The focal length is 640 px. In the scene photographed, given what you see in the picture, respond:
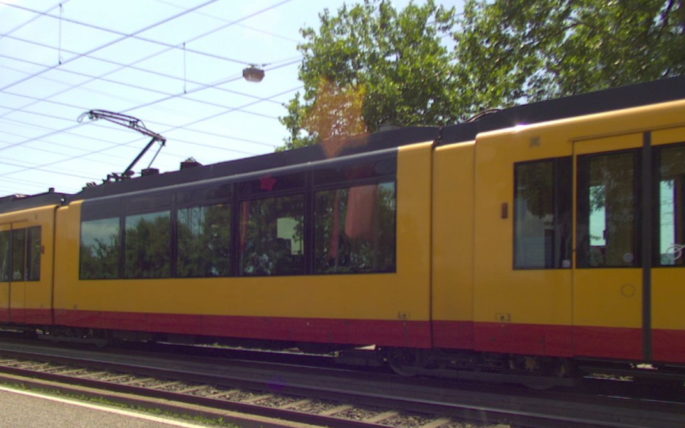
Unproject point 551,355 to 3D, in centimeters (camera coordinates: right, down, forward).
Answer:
(251, 169, 799)

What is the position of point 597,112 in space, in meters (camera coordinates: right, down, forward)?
(3.02, -1.17, 8.25)

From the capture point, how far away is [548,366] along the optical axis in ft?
26.7

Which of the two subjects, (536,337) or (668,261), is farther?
(536,337)

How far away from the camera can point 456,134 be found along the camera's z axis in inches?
360

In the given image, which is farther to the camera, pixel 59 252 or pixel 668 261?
pixel 59 252

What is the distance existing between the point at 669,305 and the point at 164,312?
8367 mm

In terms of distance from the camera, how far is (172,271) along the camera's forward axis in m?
12.2

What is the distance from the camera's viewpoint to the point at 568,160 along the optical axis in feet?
26.6

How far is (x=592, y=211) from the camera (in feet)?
25.8

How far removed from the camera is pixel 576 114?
8313 mm

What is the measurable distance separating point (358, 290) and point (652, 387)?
3.89 meters

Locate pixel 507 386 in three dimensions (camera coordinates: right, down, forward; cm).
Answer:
(218, 227, 871)

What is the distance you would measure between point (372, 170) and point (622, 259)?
11.6 feet

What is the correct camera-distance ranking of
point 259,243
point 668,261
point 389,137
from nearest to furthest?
point 668,261, point 389,137, point 259,243

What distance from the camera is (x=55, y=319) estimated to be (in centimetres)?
1408

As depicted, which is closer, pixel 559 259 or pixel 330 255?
pixel 559 259

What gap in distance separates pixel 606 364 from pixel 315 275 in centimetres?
429

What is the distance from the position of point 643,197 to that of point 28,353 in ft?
41.7

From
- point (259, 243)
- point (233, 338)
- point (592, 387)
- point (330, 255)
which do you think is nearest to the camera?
point (592, 387)

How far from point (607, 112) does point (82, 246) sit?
13.5 metres

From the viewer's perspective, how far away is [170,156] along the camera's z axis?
1401cm

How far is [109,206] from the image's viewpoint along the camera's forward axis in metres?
13.2
